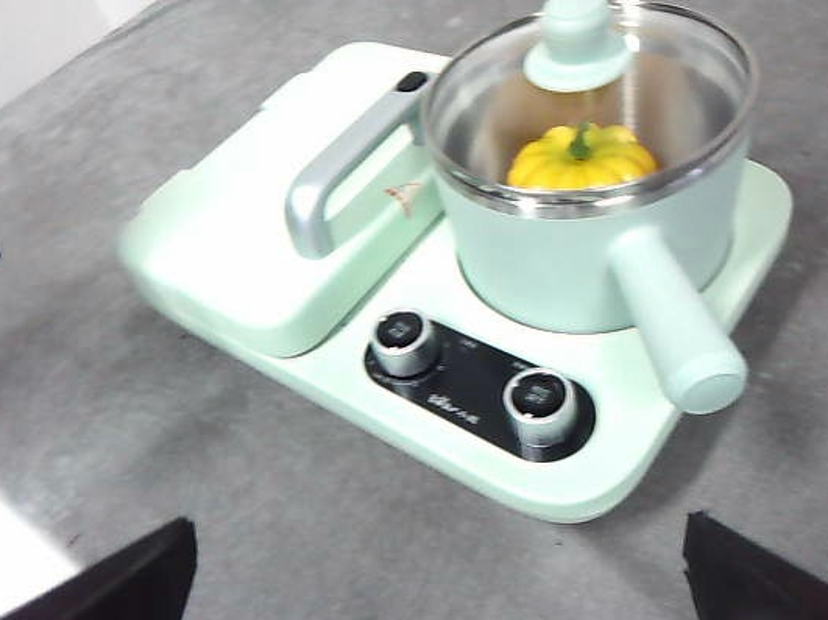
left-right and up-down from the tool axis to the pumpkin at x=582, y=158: 7.6 centimetres right, 4.2 centimetres up
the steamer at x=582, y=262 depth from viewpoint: 32.5 centimetres
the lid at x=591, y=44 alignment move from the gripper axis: 6.7 centimetres right, 9.4 centimetres up
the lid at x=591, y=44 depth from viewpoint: 31.4 centimetres
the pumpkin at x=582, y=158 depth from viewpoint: 37.6 centimetres
